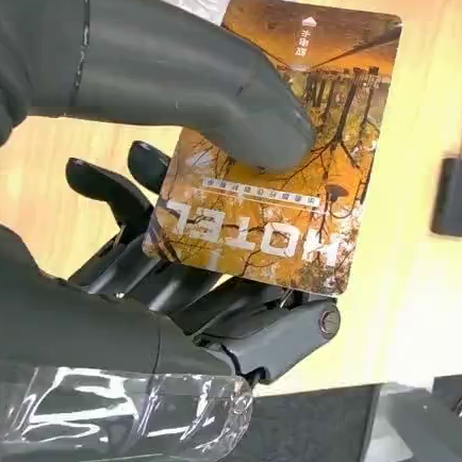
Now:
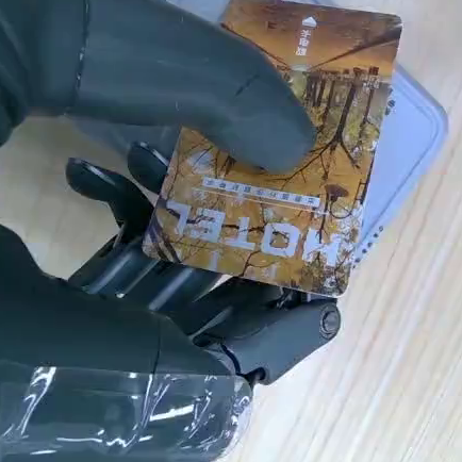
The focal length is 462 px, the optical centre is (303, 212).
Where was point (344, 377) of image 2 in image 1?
hidden
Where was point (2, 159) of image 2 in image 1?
out of view
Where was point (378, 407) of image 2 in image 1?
hidden
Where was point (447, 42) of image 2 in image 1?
out of view
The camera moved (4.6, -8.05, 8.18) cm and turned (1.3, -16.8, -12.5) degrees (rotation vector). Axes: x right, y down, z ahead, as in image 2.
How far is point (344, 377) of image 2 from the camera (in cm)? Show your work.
In image 1: hidden, so can't triangulate
Depth by eye ≈ 22.1 cm
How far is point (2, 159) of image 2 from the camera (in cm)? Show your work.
In image 1: out of view, so can't triangulate
Depth by eye ≈ 16.2 cm
